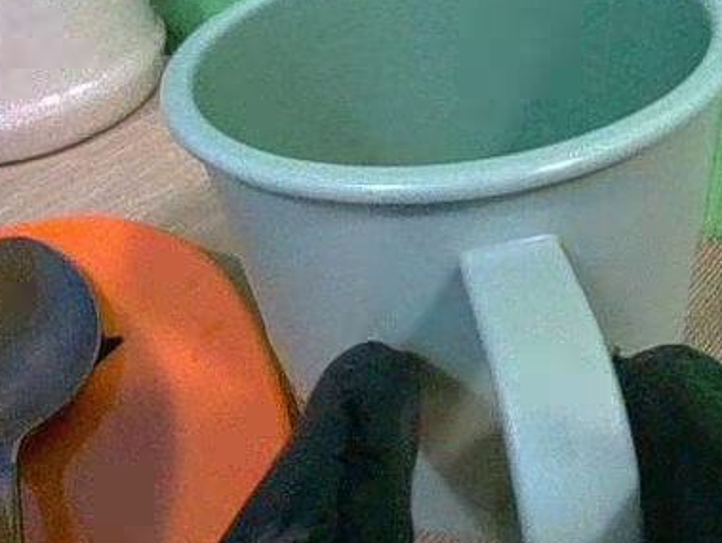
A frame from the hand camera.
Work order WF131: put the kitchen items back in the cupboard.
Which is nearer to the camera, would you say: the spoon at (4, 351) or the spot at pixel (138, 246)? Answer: Of the spoon at (4, 351) and the spot at pixel (138, 246), the camera is closer to the spoon at (4, 351).
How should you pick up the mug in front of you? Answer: Close your fingers firmly around its handle and keep it upright while lifting.
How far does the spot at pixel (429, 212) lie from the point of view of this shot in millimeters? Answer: The spot at pixel (429, 212) has a depth from the camera of 95 millimeters.
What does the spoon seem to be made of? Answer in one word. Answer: Metal
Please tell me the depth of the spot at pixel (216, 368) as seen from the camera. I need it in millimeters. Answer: The spot at pixel (216, 368) has a depth from the camera of 180 millimeters.
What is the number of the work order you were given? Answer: WF131
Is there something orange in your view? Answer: Yes, there is.
